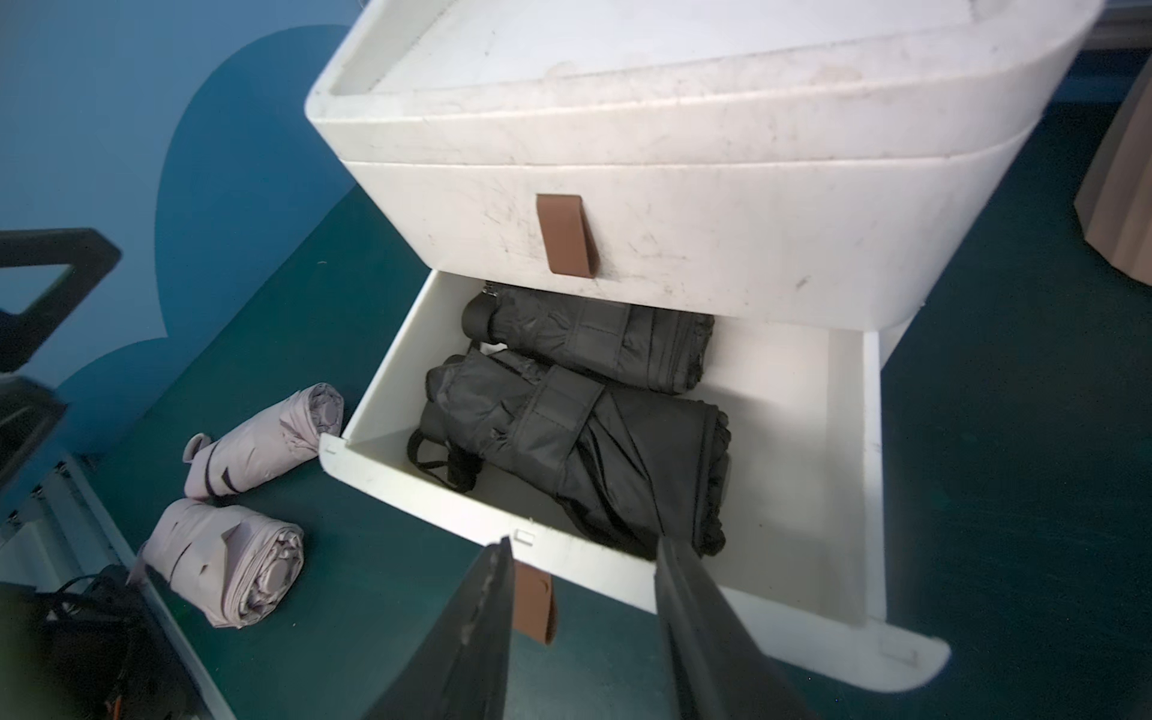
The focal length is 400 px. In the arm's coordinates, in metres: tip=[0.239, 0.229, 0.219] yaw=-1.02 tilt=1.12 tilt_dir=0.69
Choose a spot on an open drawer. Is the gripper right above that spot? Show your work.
Open drawer: at (437, 501)
Where the gripper would land: (626, 603)
Error right in the picture ≈ -0.083 m
Error up in the picture ≈ 0.038 m
Picture right, in the arm's axes = (cos(yaw), sin(yaw)) = (cos(-1.02), sin(-1.02)) = (0.523, -0.852)
Picture up, in the arm's axes = (-sin(yaw), cos(yaw)) = (0.852, 0.523)
Move = error right × picture right + error up × picture up = -0.083 × (0.523, -0.852) + 0.038 × (0.852, 0.523) = (-0.011, 0.091) m
Goal = tip + move = (0.239, 0.229) + (-0.011, 0.091) = (0.228, 0.320) m
Distance to move = √((-0.011)² + 0.091²) = 0.092 m
Lined up (within 0.02 m)? 0.092 ≥ 0.02, so no
